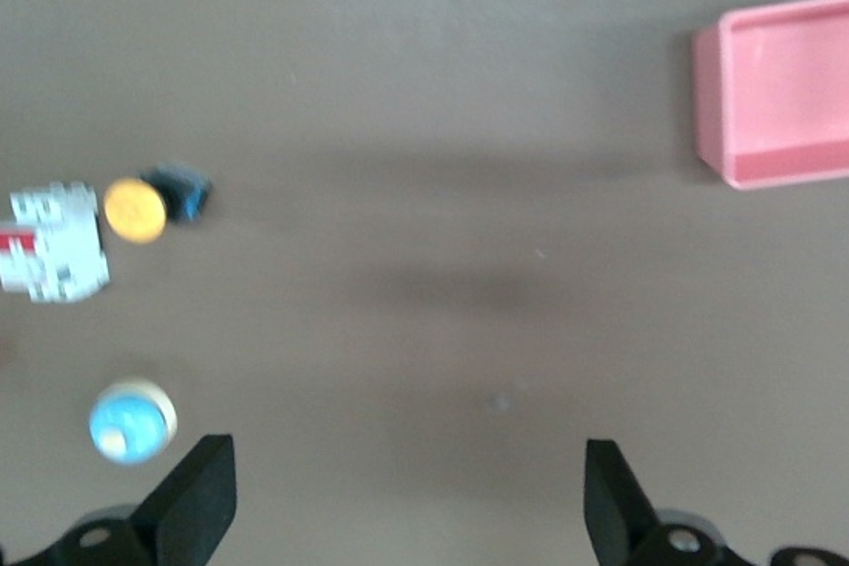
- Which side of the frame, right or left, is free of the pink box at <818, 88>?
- Left
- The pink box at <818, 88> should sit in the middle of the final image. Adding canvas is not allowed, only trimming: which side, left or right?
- Left
